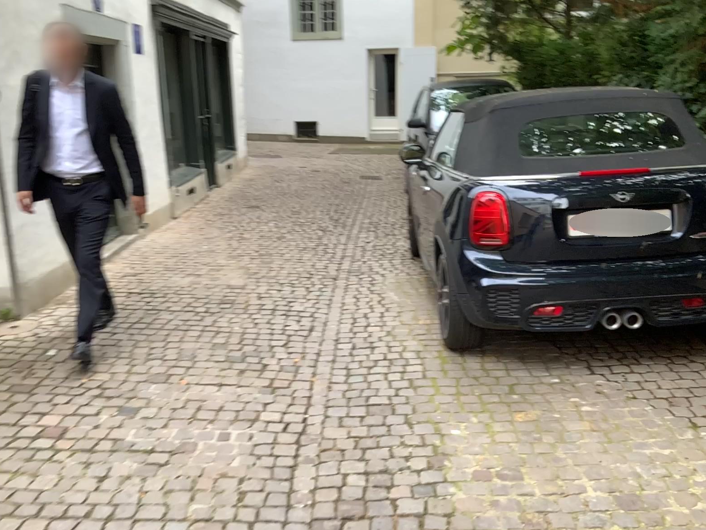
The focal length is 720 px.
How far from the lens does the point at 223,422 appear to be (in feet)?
10.4

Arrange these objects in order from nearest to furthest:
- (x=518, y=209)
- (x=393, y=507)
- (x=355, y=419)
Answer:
(x=393, y=507), (x=355, y=419), (x=518, y=209)

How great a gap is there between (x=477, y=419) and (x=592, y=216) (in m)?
1.20

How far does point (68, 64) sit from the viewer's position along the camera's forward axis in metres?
3.81

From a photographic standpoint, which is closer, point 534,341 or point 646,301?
point 646,301

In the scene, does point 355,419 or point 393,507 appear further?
point 355,419

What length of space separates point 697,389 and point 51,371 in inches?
125

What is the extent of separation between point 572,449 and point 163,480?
1598 mm

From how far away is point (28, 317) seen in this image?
443 centimetres

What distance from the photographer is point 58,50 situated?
377 cm

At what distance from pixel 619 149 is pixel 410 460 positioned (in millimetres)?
1951

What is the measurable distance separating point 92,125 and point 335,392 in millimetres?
1974

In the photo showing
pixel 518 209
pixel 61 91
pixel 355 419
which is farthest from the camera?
pixel 61 91

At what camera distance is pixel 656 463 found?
8.90 ft

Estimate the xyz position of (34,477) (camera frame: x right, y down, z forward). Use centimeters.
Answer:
(-122, 81, 274)

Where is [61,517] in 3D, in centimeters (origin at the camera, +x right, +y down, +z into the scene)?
(-102, 88, 249)

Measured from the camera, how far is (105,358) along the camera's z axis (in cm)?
386

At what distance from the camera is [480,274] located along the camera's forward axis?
3.62m

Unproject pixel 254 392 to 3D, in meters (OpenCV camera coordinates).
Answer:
(-0.48, 0.62, 3.48)

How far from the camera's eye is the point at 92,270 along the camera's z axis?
4114 mm

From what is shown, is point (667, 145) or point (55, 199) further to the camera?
point (55, 199)

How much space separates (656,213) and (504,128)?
876 millimetres

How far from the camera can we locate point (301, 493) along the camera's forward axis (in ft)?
8.62
